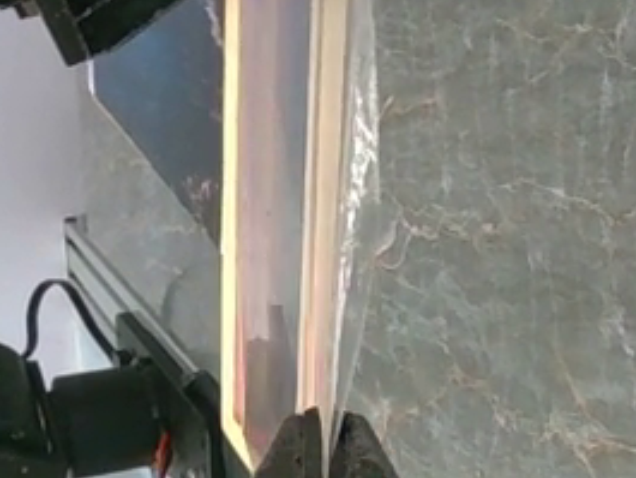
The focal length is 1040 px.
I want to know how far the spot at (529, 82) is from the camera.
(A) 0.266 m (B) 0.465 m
A
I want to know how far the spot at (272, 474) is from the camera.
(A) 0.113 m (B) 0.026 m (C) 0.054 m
A
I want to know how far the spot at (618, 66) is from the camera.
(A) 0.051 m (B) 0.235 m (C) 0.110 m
B
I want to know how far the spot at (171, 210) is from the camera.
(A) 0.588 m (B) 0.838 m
A
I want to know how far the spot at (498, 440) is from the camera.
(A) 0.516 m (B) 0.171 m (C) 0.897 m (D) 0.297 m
D
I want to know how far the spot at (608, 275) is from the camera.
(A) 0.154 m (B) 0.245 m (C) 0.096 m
B
